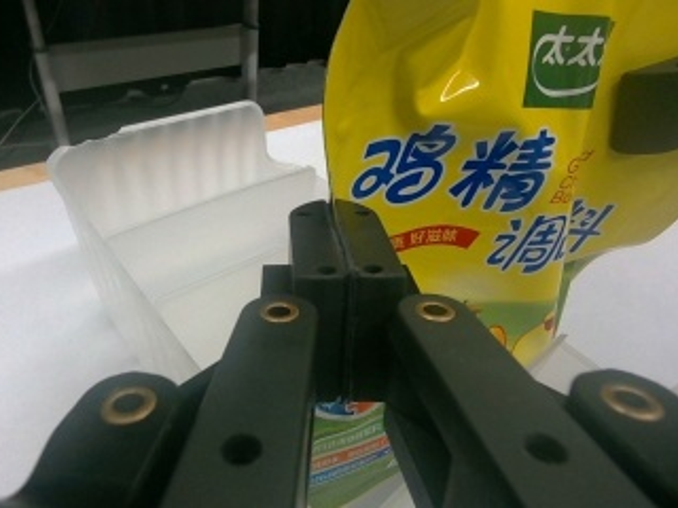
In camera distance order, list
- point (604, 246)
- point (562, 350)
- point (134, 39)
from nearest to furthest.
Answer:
point (604, 246) < point (562, 350) < point (134, 39)

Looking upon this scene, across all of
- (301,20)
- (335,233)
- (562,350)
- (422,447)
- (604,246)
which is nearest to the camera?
(422,447)

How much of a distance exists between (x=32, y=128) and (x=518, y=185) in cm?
185.3

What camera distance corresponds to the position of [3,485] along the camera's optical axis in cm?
17.5

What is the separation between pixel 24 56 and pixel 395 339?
1.79 m

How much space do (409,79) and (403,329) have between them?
57 millimetres

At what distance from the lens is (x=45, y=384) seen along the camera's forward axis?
214mm

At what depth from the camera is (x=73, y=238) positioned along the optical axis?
0.985ft

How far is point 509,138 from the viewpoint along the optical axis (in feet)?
0.41

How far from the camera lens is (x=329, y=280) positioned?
8.3 centimetres

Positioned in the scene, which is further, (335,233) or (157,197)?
(157,197)

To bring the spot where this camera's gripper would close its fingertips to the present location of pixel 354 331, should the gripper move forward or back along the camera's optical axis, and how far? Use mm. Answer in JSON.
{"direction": "back", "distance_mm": 28}

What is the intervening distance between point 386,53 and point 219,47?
181.0 centimetres

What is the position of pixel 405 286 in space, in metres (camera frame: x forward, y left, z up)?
(0.084, -0.012, -0.006)

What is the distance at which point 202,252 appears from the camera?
251 mm

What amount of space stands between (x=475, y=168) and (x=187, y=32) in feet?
5.73

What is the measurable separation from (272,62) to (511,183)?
7.563ft

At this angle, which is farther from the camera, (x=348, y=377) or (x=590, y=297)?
(x=590, y=297)

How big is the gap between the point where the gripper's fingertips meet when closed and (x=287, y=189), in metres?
0.17

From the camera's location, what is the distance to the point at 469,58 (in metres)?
0.10

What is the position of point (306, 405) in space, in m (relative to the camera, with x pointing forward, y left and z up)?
(0.056, 0.004, -0.019)

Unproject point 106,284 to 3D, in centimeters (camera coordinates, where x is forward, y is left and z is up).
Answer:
(20.9, 11.0, -1.5)

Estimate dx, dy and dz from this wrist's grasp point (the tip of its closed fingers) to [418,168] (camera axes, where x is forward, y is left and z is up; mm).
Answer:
(0, -19, 27)

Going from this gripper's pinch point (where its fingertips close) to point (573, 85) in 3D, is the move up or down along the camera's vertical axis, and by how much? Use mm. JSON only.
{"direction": "up", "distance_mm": 49}

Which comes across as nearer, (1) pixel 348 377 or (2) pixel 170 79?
(1) pixel 348 377

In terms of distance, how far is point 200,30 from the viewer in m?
1.62

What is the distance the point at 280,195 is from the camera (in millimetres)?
274
